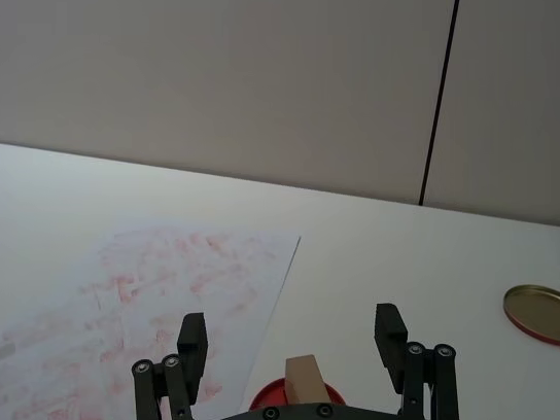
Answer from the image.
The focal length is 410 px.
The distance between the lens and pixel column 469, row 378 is 0.28 metres.
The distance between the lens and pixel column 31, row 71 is 0.62 metres.
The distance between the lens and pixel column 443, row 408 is 0.13 metres.
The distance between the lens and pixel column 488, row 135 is 0.47 metres.
